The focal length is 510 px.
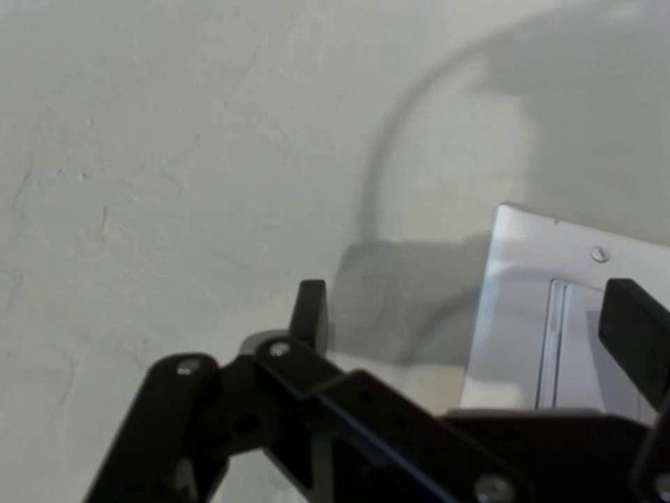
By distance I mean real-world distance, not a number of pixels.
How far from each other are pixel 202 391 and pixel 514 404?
0.106 m

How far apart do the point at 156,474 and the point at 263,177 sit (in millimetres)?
146

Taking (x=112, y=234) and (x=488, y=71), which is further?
(x=488, y=71)

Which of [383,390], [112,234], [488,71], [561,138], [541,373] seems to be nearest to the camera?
[383,390]

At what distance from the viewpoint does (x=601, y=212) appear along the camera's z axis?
0.204 meters

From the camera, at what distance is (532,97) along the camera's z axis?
0.235 meters

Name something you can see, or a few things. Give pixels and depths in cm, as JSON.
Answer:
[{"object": "plate", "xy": [514, 307], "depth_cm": 18.0}]

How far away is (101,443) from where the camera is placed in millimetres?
164

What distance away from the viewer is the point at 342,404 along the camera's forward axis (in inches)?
3.53

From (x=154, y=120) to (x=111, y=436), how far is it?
13.1 cm

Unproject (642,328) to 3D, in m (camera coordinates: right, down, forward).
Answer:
(0.082, 0.021, 0.132)

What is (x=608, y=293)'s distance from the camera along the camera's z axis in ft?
0.499

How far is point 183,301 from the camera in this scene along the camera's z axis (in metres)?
0.187

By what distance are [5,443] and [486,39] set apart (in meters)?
0.259

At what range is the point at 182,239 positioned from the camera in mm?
199

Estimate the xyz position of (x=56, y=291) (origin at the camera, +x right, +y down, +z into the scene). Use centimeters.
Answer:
(-9.9, 1.4, 19.0)

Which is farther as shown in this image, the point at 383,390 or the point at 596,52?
the point at 596,52

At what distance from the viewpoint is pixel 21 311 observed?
186 millimetres
